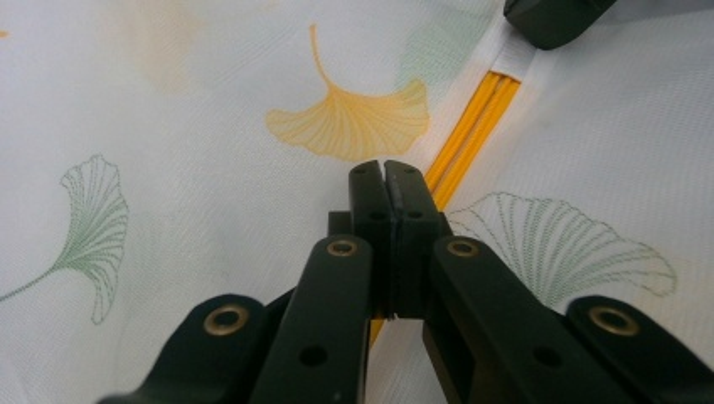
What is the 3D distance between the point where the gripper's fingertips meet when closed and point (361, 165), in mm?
7

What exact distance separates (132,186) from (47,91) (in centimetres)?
5.9

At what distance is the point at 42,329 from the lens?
105 millimetres

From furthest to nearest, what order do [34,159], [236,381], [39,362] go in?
[34,159] > [39,362] > [236,381]

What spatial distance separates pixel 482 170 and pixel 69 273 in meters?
0.131

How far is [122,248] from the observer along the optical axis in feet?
0.369

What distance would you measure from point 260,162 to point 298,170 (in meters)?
0.014

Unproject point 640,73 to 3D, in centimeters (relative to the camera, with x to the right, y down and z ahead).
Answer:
(9.6, -4.4, 12.3)

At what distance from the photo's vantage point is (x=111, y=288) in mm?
108

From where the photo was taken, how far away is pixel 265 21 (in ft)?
0.463

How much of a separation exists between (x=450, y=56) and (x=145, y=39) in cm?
11.8

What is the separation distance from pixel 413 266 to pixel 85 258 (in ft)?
0.334

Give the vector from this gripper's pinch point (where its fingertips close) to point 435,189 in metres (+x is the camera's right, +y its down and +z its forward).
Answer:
(0.019, 0.001, 0.006)

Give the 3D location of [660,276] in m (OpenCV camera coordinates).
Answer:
(0.086, 0.021, 0.103)

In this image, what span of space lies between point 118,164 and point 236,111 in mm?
43

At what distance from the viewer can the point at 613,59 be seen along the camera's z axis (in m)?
0.125

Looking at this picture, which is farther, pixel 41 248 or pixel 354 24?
pixel 354 24

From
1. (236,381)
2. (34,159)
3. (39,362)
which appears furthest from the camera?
(34,159)

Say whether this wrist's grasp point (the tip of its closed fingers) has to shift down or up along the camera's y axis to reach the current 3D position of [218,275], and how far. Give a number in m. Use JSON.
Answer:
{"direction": "down", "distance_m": 0.026}

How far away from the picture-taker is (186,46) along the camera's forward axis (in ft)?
0.457

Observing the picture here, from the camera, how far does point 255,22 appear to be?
0.141 metres

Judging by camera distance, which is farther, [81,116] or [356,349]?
[81,116]

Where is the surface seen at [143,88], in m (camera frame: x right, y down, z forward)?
(-0.079, -0.042, 0.134)

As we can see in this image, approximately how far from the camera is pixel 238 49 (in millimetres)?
137

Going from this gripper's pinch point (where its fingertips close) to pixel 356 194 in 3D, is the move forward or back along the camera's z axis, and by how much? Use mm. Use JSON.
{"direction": "back", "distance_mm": 19}

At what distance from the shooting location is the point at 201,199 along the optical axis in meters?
0.117
